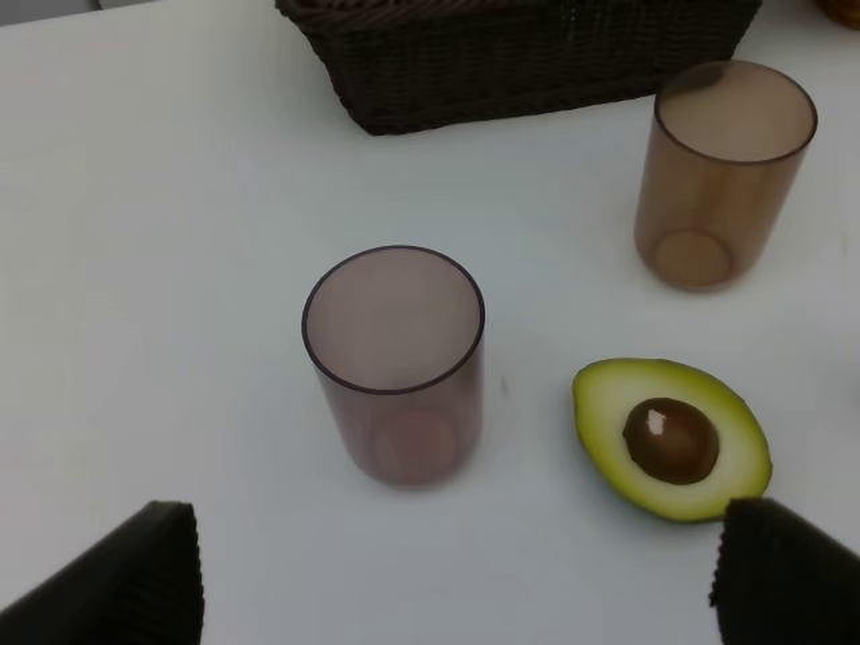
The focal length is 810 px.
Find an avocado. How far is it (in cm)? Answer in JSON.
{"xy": [672, 438], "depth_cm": 34.0}
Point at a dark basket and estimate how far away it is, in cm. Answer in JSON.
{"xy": [538, 66], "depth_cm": 48.9}
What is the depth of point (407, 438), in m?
0.34
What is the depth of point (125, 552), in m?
0.10
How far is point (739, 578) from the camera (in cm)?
10.8
